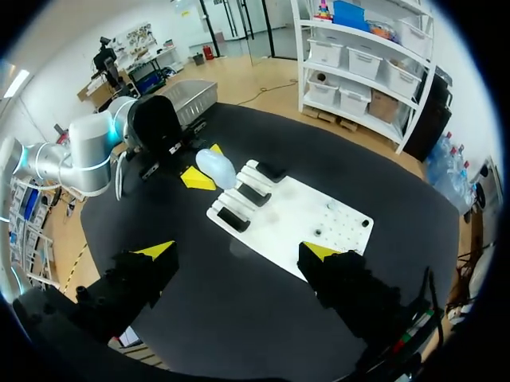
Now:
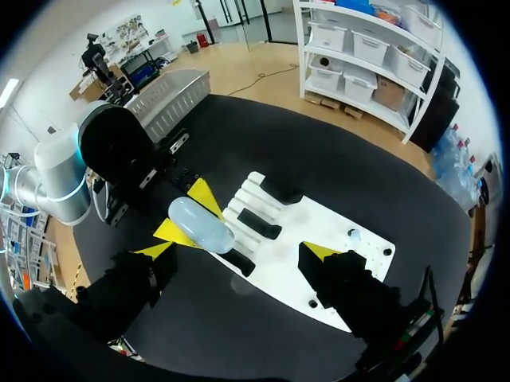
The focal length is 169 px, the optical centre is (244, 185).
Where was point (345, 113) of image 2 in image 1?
[341, 126]
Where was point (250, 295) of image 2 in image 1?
[247, 257]
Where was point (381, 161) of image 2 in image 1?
[359, 154]
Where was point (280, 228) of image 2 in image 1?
[269, 195]
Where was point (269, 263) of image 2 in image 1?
[262, 227]
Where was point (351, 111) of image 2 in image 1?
[346, 123]
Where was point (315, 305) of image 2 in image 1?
hidden
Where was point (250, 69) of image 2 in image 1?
[253, 83]
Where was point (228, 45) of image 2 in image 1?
[232, 59]
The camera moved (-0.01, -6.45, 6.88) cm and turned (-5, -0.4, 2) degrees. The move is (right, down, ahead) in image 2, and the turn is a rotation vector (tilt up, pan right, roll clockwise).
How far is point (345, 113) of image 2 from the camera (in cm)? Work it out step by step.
Match in image 1: (341, 126)
Lens distortion: too large to triangulate
Estimated depth ≈ 127.0 cm
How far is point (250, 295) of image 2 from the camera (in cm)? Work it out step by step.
Match in image 1: (247, 257)
Lens distortion: too large to triangulate
Estimated depth ≈ 21.2 cm
